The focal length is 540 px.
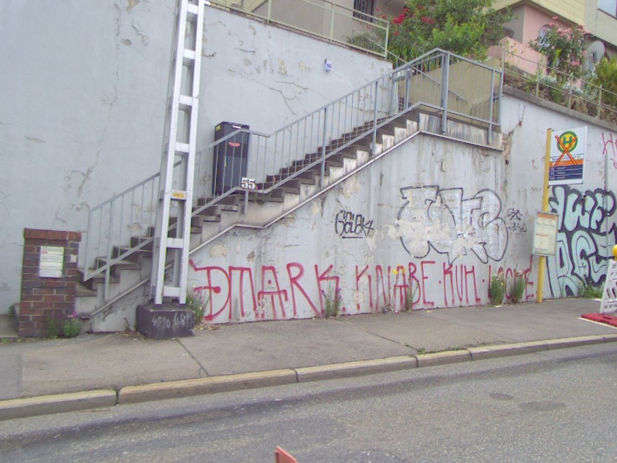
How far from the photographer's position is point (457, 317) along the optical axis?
892 cm

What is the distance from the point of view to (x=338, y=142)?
899 cm

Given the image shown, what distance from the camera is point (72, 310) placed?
6.73 metres

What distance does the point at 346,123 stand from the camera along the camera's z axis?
11147mm

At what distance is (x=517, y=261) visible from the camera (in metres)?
11.5

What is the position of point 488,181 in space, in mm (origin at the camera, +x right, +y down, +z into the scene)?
(3680, -973, 11119)

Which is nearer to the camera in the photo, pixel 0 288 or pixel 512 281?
pixel 0 288

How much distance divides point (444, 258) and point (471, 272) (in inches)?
29.7

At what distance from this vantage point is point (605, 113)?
49.1 ft

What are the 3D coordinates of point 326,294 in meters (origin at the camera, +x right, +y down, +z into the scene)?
(0.28, 0.99, 8.75)

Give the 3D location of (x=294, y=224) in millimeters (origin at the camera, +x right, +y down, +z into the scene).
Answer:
(-235, -103, 8580)

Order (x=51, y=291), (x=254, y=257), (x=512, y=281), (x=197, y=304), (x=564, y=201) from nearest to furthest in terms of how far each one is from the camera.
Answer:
(x=51, y=291) → (x=197, y=304) → (x=254, y=257) → (x=512, y=281) → (x=564, y=201)

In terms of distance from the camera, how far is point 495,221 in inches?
439

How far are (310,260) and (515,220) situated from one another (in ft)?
17.2

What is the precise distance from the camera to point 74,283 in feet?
23.2

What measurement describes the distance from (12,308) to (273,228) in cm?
383

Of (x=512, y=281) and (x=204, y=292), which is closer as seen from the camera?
(x=204, y=292)

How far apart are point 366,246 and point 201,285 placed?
3.07 m

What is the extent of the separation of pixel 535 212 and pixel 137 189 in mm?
7904

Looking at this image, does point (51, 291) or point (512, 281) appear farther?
point (512, 281)

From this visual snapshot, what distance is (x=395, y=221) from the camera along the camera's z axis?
9.65 m

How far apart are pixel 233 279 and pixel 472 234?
5.20 metres

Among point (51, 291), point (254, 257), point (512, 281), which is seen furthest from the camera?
point (512, 281)
